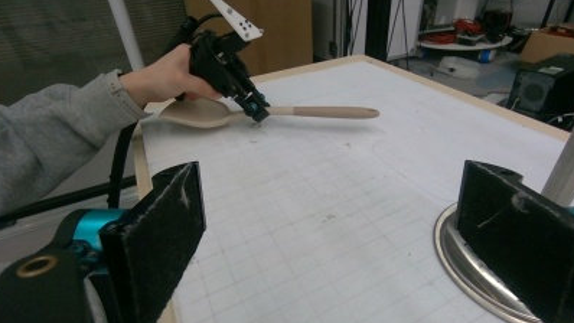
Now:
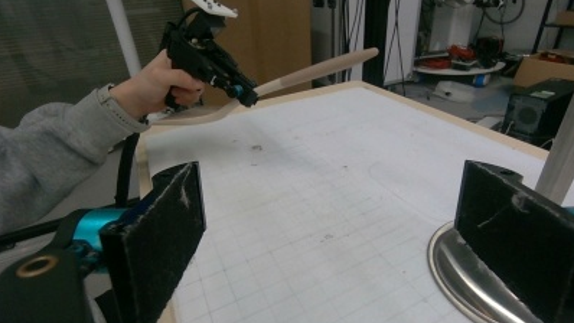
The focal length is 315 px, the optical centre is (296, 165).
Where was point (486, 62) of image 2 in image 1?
[493, 37]
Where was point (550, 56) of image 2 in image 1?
[559, 31]
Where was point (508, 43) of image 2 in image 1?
[516, 17]
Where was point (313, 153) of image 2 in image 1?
[315, 130]
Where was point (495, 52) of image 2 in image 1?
[502, 26]
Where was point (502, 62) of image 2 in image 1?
[509, 37]
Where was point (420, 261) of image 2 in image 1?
[426, 243]
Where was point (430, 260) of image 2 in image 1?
[436, 242]
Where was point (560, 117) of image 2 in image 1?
[567, 94]
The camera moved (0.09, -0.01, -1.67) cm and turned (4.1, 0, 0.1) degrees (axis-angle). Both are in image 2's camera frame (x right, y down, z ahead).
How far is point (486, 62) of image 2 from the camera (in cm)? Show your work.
Match in image 1: (493, 37)
Lens distortion: small
Without the rotation = (493, 37) rotated by (-4.1, 0, -0.1) degrees = (488, 62)
Disparity in x = 488 - 486 = 2 px, too small to triangulate
Depth by eye ≈ 297.0 cm
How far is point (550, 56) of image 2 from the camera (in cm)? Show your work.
Match in image 1: (559, 31)
Lens distortion: small
Without the rotation = (559, 31) rotated by (-4.1, 0, -0.1) degrees = (552, 56)
Disparity in x = 552 - 550 = 2 px, too small to triangulate
Depth by eye ≈ 255.2 cm
